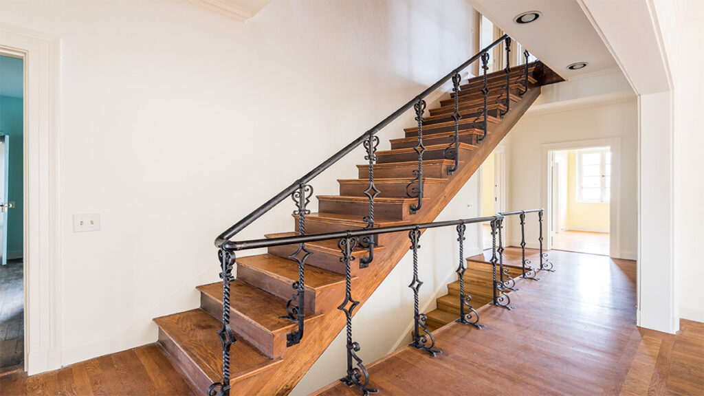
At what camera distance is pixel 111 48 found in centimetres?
227

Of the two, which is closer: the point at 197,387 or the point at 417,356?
the point at 197,387

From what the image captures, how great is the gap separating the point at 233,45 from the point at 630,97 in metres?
5.95

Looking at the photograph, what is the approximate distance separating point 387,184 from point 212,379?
1906 mm

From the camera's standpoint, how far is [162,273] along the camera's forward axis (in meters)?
2.47

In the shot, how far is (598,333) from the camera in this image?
2510mm

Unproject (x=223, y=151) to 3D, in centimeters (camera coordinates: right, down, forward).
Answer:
(-110, -40, 277)

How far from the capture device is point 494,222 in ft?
10.3

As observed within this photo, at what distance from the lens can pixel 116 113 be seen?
2297 mm

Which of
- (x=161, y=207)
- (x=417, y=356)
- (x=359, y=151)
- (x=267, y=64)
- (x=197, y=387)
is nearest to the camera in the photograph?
(x=197, y=387)

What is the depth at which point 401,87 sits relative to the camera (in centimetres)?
439

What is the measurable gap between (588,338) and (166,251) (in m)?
3.25

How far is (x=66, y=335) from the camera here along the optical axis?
2.12 metres

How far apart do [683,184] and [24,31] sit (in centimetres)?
524

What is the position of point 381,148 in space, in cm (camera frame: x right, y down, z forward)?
(37, -63, 415)

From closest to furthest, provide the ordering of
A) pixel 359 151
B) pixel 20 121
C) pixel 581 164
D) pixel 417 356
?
1. pixel 417 356
2. pixel 359 151
3. pixel 20 121
4. pixel 581 164

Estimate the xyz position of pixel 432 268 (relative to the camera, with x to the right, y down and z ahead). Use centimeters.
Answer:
(122, 108, 494)

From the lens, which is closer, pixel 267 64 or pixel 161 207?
pixel 161 207

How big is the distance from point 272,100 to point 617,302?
12.9 feet

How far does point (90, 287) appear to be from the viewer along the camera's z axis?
2.20m

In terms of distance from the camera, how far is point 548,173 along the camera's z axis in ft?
20.1

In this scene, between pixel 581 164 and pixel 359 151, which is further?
pixel 581 164

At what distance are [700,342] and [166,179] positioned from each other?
4.22 m
